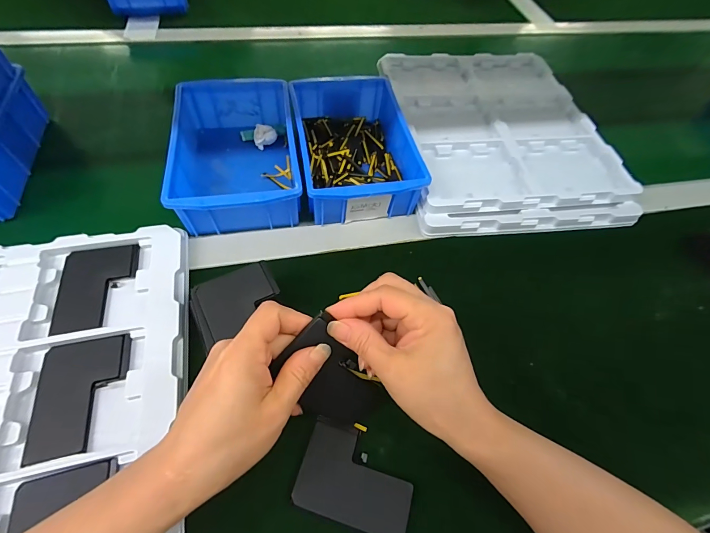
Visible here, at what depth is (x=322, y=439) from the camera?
0.916 ft

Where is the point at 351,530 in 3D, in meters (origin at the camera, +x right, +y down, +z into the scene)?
(-0.003, 0.196, 0.252)

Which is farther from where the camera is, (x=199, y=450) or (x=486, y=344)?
(x=486, y=344)

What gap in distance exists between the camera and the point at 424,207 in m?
0.399

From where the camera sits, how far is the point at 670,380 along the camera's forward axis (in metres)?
0.309

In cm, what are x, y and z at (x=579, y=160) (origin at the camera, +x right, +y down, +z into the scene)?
(31.4, -14.9, 47.6)

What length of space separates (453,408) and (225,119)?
0.449 metres

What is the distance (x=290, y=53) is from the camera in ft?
1.986

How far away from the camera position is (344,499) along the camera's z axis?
0.261 meters

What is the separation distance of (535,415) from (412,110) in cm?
40.3

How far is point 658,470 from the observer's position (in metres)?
0.296

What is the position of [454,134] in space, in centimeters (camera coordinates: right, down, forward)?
(13.7, -18.2, 46.7)

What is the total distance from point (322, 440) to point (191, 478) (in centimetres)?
11.7

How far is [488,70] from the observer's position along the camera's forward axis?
56.8cm

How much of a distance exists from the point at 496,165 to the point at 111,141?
1.667 feet

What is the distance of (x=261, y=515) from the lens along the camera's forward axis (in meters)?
0.254

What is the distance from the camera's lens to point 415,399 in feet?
0.687

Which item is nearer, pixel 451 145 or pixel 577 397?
pixel 577 397

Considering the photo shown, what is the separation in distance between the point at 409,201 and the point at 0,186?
43.6 cm

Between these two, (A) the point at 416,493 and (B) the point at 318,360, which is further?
(A) the point at 416,493

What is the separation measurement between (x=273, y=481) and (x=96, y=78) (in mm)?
608

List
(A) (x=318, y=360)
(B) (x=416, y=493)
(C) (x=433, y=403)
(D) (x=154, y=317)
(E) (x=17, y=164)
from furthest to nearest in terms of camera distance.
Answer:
1. (E) (x=17, y=164)
2. (D) (x=154, y=317)
3. (B) (x=416, y=493)
4. (A) (x=318, y=360)
5. (C) (x=433, y=403)

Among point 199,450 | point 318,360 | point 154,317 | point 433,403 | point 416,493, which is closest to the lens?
point 199,450
